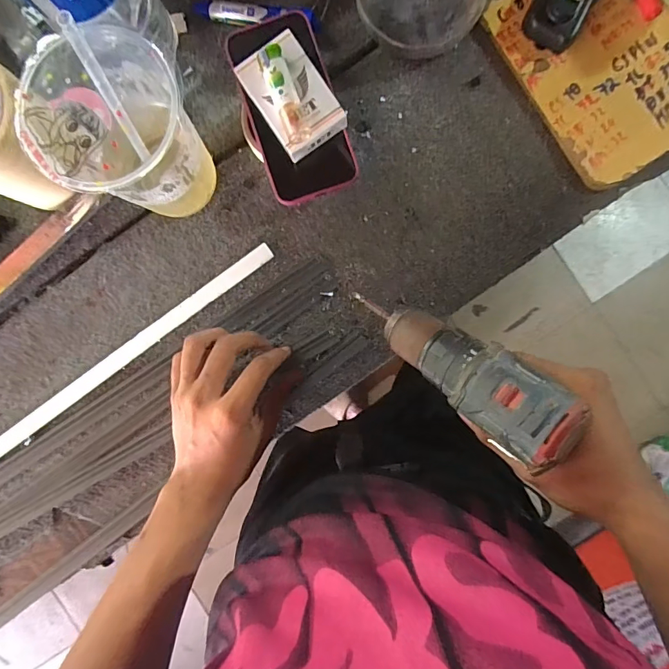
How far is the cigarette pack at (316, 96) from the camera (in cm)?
38.7
